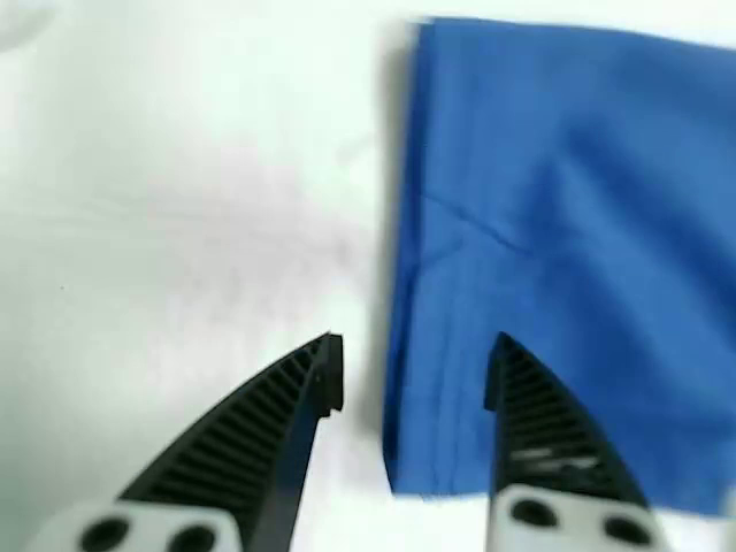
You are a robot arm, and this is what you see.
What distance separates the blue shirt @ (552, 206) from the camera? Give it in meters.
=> 0.167 meters
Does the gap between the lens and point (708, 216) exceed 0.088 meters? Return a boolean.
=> true
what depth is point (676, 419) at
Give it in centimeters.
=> 16.4 centimeters
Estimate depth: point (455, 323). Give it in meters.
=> 0.163 meters
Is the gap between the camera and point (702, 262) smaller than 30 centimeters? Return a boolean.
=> true
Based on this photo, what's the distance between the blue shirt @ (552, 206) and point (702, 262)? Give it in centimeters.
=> 5.0 centimeters
